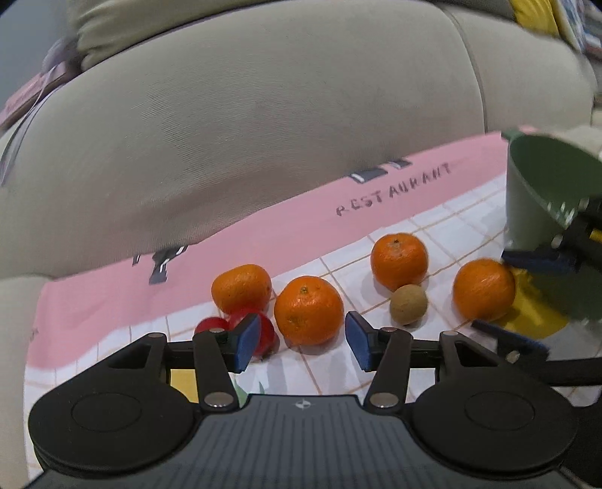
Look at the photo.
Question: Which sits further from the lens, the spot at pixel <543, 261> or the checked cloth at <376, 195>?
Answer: checked cloth at <376, 195>

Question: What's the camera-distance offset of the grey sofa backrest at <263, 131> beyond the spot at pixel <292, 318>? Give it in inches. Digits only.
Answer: 5.4

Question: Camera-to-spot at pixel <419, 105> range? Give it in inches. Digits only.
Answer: 13.5

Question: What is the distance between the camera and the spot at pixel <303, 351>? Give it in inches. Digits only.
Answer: 7.2

